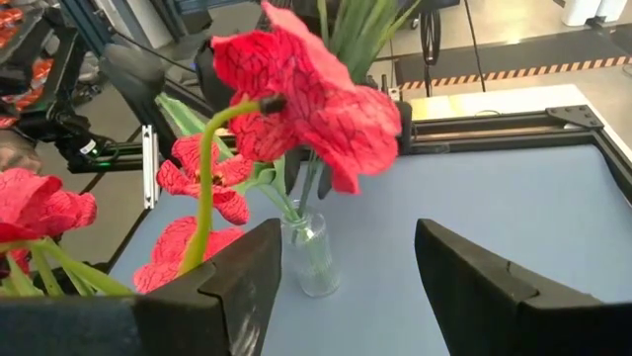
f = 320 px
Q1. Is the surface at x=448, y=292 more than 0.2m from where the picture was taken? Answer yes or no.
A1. No.

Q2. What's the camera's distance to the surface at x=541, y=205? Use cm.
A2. 42.6

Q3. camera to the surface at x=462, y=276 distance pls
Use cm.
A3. 7.6

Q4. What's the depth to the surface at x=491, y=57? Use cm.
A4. 249.9

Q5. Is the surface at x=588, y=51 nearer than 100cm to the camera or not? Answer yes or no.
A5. No.

